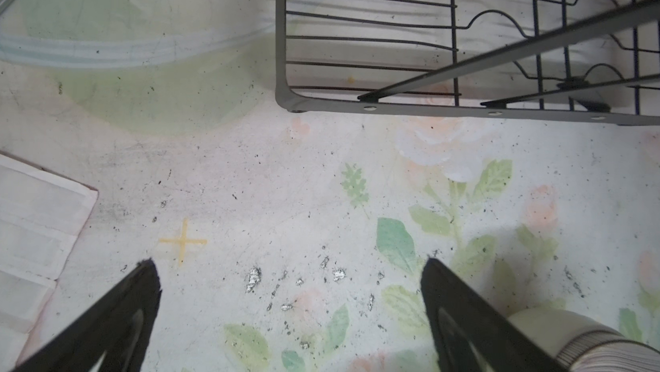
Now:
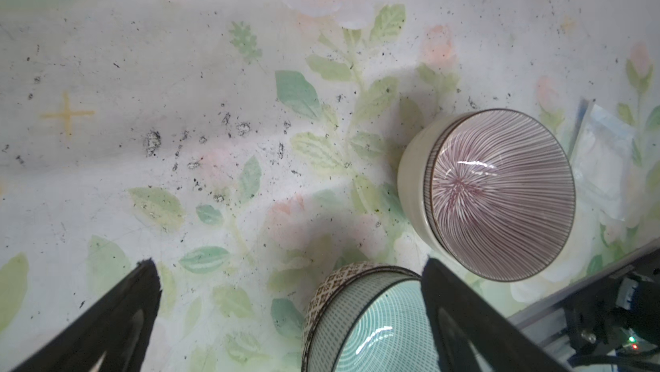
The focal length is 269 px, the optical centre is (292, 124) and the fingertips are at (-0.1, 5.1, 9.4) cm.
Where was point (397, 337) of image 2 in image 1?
out of view
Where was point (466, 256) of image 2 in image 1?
out of view
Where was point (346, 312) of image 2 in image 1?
out of view
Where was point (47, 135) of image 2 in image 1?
[162, 259]
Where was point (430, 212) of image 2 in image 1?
out of view
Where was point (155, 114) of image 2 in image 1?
[260, 250]
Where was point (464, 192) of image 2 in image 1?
out of view
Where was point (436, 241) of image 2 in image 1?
out of view
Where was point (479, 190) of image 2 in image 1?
out of view
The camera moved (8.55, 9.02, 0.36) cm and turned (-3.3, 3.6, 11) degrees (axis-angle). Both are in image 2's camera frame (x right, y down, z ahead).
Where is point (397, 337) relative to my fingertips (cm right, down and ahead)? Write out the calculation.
Same point in image 1: out of view, so can't triangulate
Estimated depth ≈ 20.5 cm
Right of the camera ≈ 8.0 cm
Down from the camera ≈ 15.2 cm
From the fingertips = (right, down, depth) − fingertips = (8.0, 15.2, 20.5) − (-0.1, 5.1, 9.4) = (8.1, 10.1, 11.1) cm
Would closing now pinch that exact spot? no
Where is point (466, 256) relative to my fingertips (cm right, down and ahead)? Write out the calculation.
Same point in image 1: out of view, so can't triangulate
Estimated depth ≈ 19.9 cm
Right of the camera ≈ 12.9 cm
Down from the camera ≈ 9.2 cm
From the fingertips = (right, down, depth) − fingertips = (12.9, 9.2, 19.9) − (-0.1, 5.1, 9.4) = (13.0, 4.1, 10.5) cm
Would closing now pinch that exact spot? no
